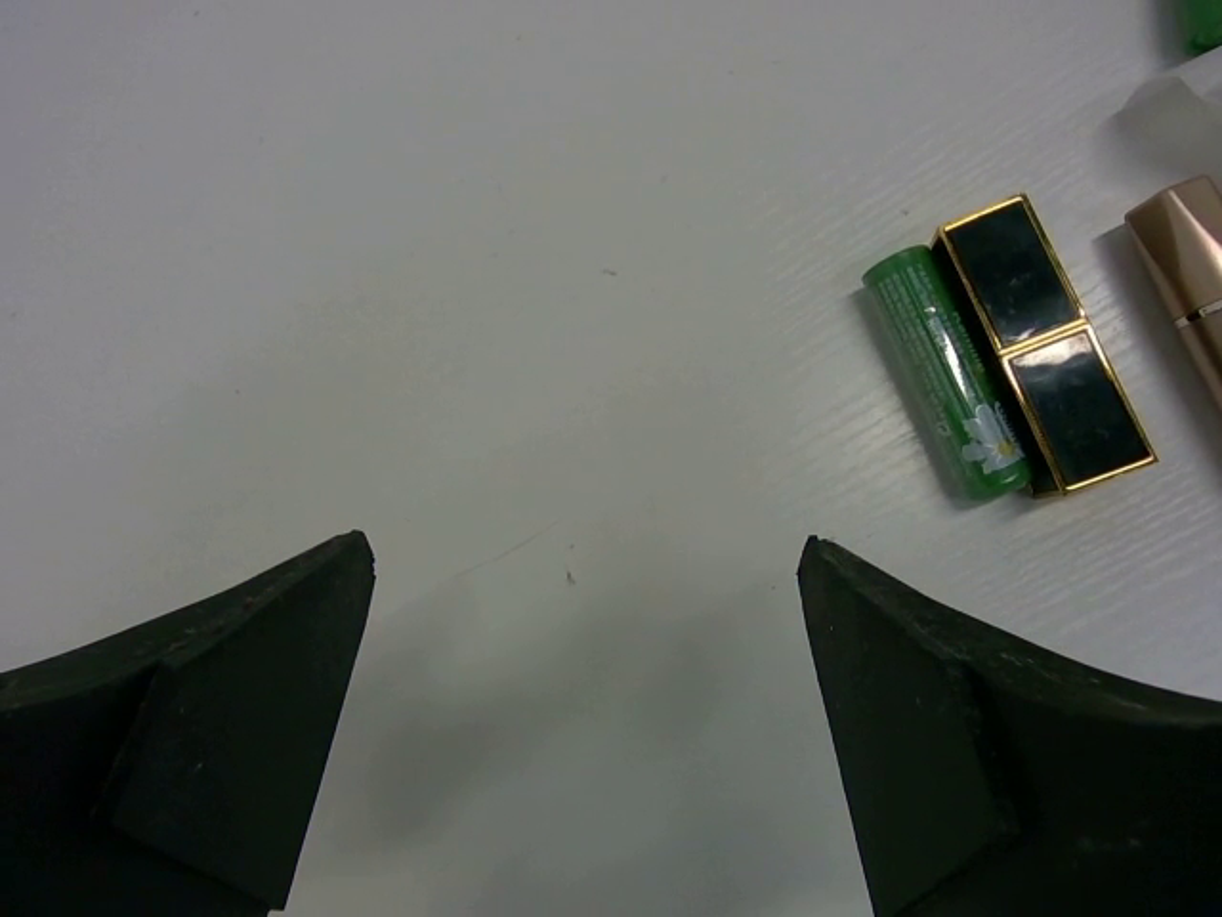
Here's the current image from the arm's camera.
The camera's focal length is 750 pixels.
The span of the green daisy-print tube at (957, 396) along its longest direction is 6.7 centimeters.
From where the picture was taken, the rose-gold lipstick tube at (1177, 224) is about 18.2 centimeters away.
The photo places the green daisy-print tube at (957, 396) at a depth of 19.0 centimeters.
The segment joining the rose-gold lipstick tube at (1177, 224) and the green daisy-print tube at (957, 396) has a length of 6.6 centimeters.
